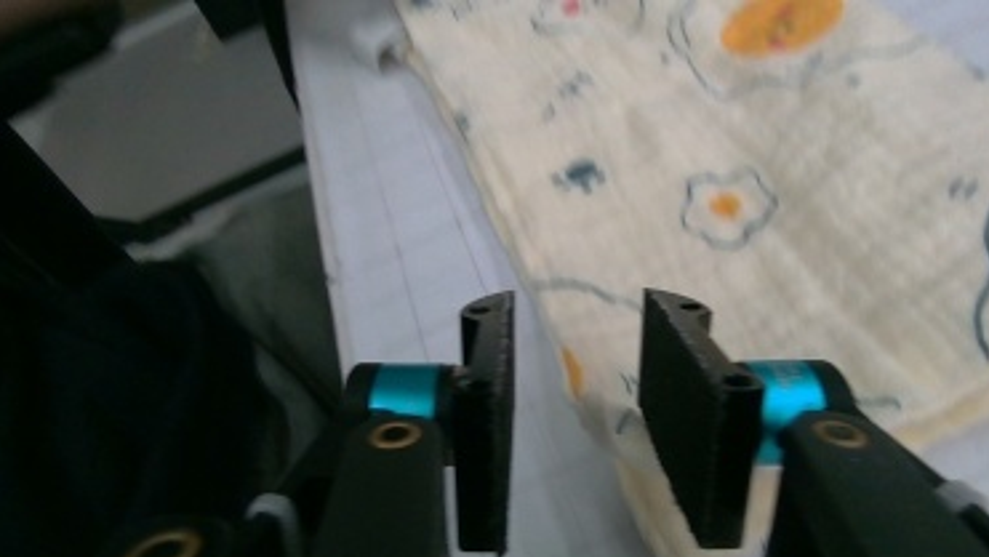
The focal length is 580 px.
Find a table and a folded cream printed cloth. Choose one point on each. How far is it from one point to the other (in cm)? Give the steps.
Table: pixel (395, 267), depth ≈ 20.3 cm
Folded cream printed cloth: pixel (809, 187), depth ≈ 17.2 cm
Gap across the image ≈ 13.1 cm
Depth gap = 20.3 - 17.2 = 3.1 cm
Straight-line distance = sqrt(gap across the image^2 + depth gap^2) = sqrt(13.1^2 + 3.1^2) = 13.5 cm
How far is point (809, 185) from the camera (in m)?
0.172
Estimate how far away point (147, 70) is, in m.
1.967
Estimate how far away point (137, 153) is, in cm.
163.9
